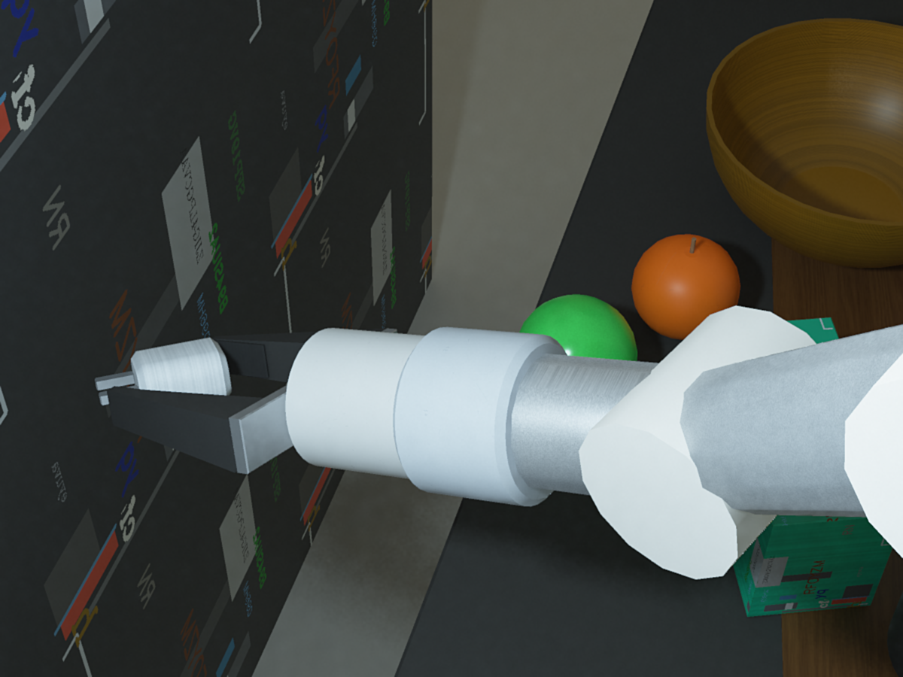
From the viewpoint of this photo, the plug near column 174, row 370 is 680 mm away.
Out of the point at column 870, row 249 and the point at column 602, row 119, the one further from the camera is the point at column 602, row 119.
The segment joining the point at column 295, row 207 and the plug near column 174, row 370 has a length of 586 mm.
From the viewpoint of this photo, the point at column 295, row 207 is 1254 mm away.
The point at column 256, row 646 lies at roughly 1448 mm from the camera.
